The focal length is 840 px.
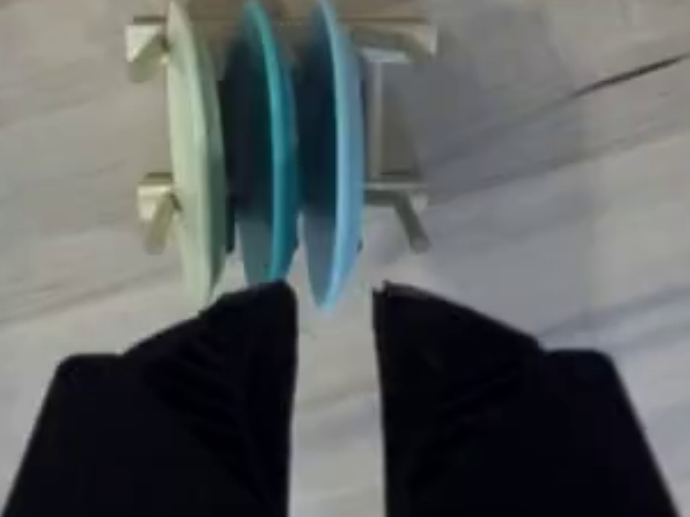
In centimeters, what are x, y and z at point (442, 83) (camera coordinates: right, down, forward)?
(4.3, -7.6, 36.7)

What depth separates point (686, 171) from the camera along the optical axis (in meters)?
0.39

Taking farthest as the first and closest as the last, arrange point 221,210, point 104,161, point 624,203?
point 624,203
point 104,161
point 221,210

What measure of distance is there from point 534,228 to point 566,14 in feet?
0.32

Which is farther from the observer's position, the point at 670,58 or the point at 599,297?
the point at 599,297

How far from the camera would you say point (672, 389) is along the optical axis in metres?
0.44

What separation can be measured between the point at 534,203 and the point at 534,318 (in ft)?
0.20

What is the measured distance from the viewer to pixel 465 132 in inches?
14.81

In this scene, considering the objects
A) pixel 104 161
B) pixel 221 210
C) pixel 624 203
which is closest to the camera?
pixel 221 210

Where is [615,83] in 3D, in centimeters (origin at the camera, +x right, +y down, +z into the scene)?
(11.9, -7.7, 37.3)

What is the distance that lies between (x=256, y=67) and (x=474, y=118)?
0.13m

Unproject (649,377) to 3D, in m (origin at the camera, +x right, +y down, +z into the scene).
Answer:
(0.156, 0.061, 0.435)

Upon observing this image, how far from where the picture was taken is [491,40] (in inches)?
14.19

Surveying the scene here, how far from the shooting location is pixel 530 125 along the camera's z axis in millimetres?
377

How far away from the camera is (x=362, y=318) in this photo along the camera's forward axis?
1.339ft

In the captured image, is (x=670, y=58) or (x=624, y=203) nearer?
(x=670, y=58)

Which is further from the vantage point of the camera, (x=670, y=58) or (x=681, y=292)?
(x=681, y=292)

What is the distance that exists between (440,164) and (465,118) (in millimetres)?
23

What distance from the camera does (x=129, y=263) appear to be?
38.9 centimetres

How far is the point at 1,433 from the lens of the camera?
0.42 metres

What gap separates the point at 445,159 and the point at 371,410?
0.445ft

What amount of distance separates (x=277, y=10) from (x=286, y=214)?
0.411 feet

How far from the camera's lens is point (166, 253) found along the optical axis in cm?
38.9
